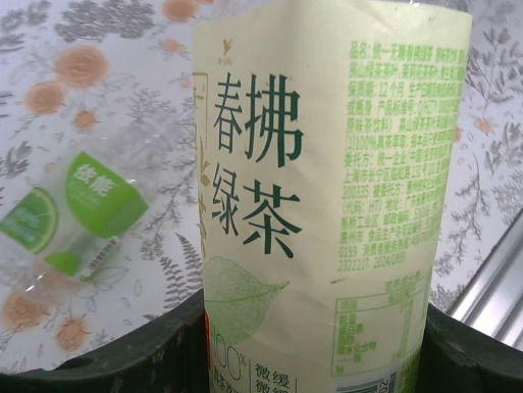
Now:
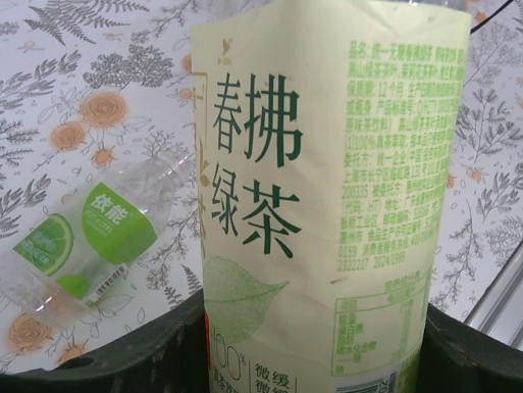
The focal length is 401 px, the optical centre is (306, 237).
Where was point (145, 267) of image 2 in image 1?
[138, 238]
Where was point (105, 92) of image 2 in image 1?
[81, 46]
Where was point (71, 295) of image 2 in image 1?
[62, 272]
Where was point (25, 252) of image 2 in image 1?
[9, 230]
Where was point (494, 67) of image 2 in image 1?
[508, 3]
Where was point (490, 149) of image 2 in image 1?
[501, 97]
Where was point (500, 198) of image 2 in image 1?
[509, 151]
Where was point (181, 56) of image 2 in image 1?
[162, 2]
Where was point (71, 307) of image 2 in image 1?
[64, 284]
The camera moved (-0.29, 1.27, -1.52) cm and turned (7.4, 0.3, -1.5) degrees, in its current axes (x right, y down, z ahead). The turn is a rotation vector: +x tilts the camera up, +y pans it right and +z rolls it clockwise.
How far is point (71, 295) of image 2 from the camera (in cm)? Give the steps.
Same point in image 1: (62, 272)
Lens distortion: small
Without the rotation = (62, 272) rotated by (-7.4, -0.3, 1.5) degrees = (53, 319)
Shift in y = 319 - 295 = 24 px
Pixels from centre = 319 - 237 = 82 px
Depth = (focal length * move down - pixels from centre * move ahead) / shift = (401 * 1.27 - 82 * (-1.52)) / 24 = (509.27 - (-124.64)) / 24 = 633.91 / 24 = 26.4 cm
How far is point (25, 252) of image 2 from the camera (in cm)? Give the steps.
Same point in image 1: (9, 230)
Lens distortion: small
Without the rotation = (9, 230) rotated by (-7.4, -0.3, 1.5) degrees = (4, 274)
Shift in y = 274 - 252 = 22 px
Pixels from centre = 274 - 237 = 37 px
Depth = (focal length * move down - pixels from centre * move ahead) / shift = (401 * 1.27 - 37 * (-1.52)) / 22 = (509.27 - (-56.24)) / 22 = 565.51 / 22 = 25.7 cm
